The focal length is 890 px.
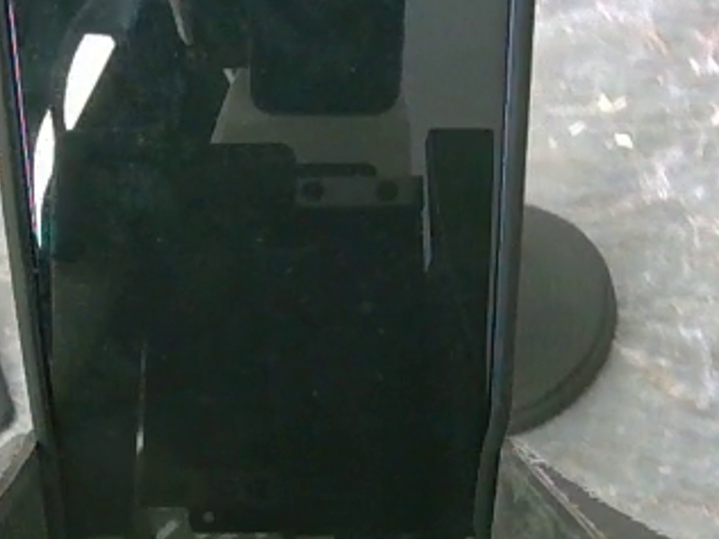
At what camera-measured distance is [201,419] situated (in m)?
0.14

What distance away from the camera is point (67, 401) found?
131 mm

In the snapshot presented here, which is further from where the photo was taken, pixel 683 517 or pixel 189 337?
pixel 683 517

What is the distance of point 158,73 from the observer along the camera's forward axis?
12.0cm

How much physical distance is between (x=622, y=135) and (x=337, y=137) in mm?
318

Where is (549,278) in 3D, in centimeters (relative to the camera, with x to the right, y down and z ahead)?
(7.6, 0.4, 36.8)

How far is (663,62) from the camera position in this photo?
0.43m

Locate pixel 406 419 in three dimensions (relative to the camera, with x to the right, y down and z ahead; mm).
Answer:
(7, 23, 137)

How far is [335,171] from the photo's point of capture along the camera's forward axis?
0.414 feet

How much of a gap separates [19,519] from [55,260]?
0.04 meters

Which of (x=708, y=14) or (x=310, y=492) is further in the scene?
(x=708, y=14)

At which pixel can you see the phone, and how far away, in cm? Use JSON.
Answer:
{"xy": [260, 264], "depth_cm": 12.9}

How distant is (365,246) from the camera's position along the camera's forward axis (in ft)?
0.42

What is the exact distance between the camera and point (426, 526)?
14.1cm

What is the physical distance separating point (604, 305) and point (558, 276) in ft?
0.07

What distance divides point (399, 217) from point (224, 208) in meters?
0.03

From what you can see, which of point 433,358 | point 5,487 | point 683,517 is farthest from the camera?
point 683,517

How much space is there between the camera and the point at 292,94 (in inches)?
4.83
